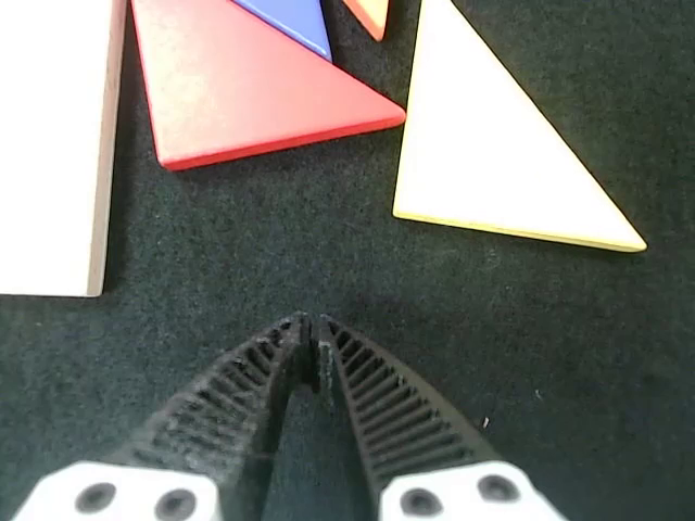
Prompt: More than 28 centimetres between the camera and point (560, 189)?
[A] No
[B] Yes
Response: A

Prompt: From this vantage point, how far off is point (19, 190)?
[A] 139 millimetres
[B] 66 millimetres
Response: A

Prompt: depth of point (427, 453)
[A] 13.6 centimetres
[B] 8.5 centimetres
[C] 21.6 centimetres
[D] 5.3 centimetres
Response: B

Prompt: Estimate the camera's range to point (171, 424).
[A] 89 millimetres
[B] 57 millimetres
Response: A

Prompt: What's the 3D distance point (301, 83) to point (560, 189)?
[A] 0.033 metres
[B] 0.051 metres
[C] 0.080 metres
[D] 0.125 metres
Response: C

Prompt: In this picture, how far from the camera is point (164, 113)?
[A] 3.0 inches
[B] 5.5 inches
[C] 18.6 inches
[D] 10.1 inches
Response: B

